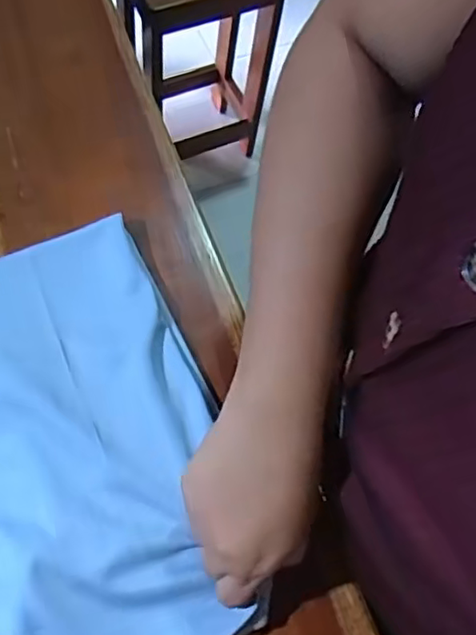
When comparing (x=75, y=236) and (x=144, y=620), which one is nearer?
(x=144, y=620)

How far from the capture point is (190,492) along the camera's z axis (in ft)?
1.271

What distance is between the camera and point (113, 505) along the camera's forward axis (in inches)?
17.29

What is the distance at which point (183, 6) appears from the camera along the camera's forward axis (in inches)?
43.33

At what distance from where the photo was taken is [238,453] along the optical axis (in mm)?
378

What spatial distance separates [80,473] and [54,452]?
24 mm

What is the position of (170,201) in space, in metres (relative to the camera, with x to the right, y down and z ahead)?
(-0.063, -0.107, 0.575)

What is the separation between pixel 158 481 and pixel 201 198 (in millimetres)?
1202

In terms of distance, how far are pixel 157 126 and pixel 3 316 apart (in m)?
0.252

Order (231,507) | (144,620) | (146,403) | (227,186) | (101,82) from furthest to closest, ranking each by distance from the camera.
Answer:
(227,186) → (101,82) → (146,403) → (144,620) → (231,507)

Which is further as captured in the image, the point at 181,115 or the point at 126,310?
the point at 181,115

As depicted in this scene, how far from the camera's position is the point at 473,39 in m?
0.248

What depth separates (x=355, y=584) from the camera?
1.504ft

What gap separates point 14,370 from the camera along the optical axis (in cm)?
46.0

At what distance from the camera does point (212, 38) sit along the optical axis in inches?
63.64

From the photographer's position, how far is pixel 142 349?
490mm

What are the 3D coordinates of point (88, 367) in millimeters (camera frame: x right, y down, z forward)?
(-114, 37, 471)

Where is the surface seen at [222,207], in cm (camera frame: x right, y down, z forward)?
(-4.2, -27.8, 158.7)

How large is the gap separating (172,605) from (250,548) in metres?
0.087

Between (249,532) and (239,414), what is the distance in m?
0.066

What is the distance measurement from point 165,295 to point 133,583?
0.217 metres

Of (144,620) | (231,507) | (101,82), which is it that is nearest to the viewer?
(231,507)
